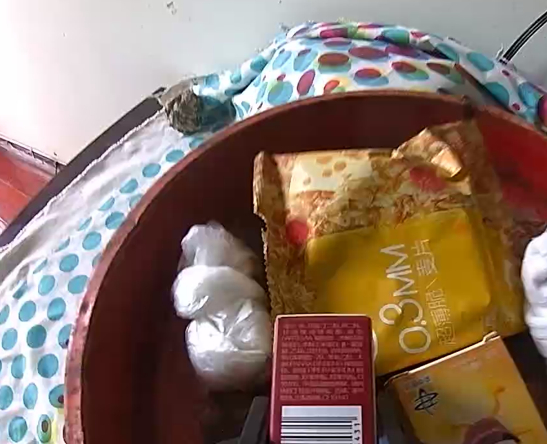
Question: Would you say the dark red carton seen at (x=324, y=418) or the yellow snack bag seen at (x=391, y=245) is farther from the camera? Answer in a sentence.
Answer: It would be the yellow snack bag.

Question: Would you say the polka-dot cloth seen at (x=24, y=308) or the spot at pixel (x=213, y=44) is farther from the camera? Answer in a sentence.
Answer: It would be the spot at pixel (x=213, y=44).

Question: Would you say the spot at pixel (x=485, y=193) or the spot at pixel (x=485, y=69) is farther from the camera? Answer in a sentence.
Answer: It would be the spot at pixel (x=485, y=69).

